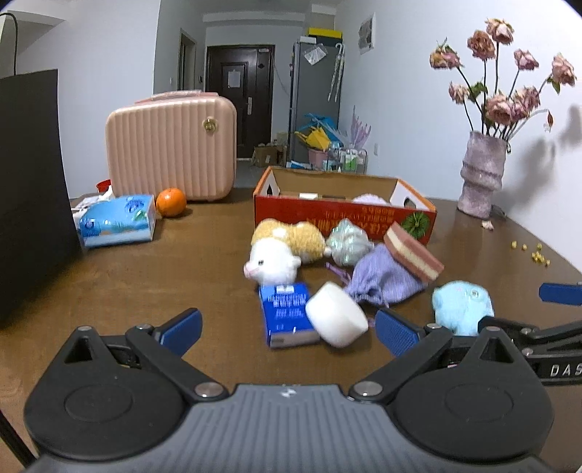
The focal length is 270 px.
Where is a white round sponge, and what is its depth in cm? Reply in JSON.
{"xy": [336, 320], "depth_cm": 23.0}
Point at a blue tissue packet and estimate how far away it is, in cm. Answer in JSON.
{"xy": [116, 220], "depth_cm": 38.9}
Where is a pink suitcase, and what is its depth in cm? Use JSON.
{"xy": [171, 149], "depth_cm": 51.9}
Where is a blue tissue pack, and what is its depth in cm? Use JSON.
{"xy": [287, 313], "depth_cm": 26.4}
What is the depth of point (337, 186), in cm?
65.3
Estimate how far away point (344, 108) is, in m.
2.650
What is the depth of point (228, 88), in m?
4.100
